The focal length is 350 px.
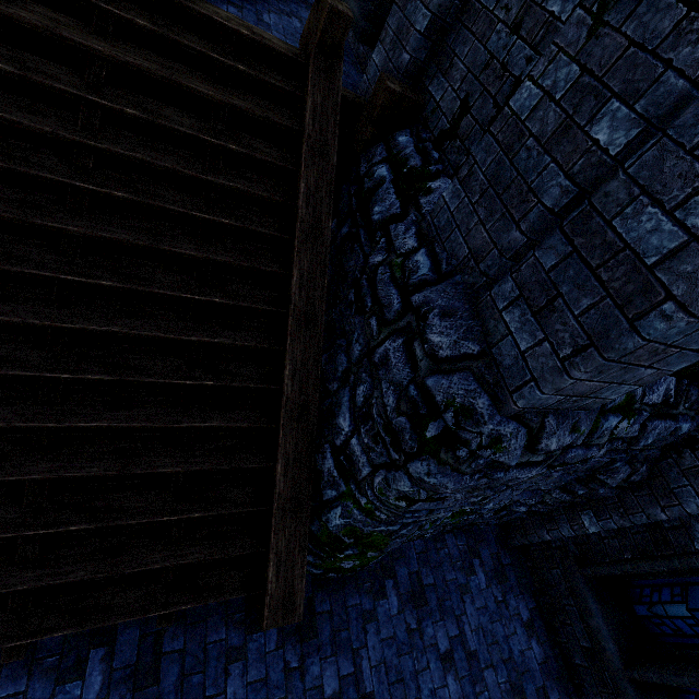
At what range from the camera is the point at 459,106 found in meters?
3.33

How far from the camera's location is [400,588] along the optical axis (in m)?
4.38

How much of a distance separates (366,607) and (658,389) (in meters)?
3.81

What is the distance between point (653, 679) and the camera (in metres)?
3.85

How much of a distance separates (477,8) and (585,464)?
4.49 m

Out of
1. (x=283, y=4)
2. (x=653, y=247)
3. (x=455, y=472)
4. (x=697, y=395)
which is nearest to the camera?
(x=653, y=247)

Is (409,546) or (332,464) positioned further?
(409,546)

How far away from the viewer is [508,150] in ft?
7.86

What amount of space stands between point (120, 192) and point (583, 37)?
345 centimetres

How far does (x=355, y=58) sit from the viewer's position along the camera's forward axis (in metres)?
5.69

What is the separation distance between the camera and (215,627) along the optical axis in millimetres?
3424

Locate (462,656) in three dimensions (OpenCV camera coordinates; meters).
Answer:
(1.38, 3.74, 4.25)

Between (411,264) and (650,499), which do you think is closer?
(411,264)

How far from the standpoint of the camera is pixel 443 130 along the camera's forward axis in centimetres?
350

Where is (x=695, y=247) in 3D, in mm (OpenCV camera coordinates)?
(1456, -430, 1472)

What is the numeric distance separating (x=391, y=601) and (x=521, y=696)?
201cm

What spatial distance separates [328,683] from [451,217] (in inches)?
183

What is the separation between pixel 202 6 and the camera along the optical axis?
3.41 meters

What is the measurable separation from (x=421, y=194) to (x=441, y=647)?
5153 mm

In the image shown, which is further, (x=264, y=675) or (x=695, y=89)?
(x=264, y=675)

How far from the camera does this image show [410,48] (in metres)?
3.71

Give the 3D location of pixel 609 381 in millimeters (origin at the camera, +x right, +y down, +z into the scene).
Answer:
(1514, 187, 2031)

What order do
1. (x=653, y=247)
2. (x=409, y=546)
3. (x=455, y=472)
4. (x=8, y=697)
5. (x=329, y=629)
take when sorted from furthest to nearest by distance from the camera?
(x=409, y=546)
(x=329, y=629)
(x=8, y=697)
(x=455, y=472)
(x=653, y=247)
